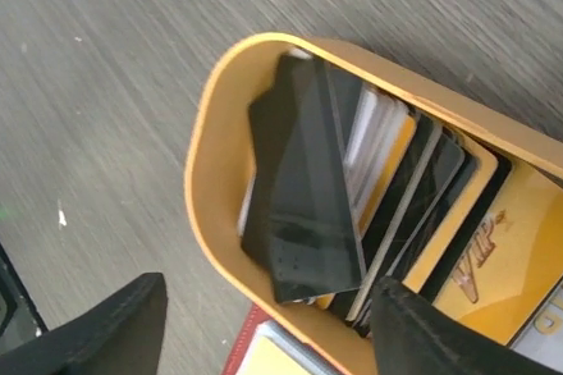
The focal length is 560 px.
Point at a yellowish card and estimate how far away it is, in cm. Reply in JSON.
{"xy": [536, 231], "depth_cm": 17.2}
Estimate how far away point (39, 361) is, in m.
0.086
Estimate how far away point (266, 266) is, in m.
0.231
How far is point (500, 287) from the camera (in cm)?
18.3
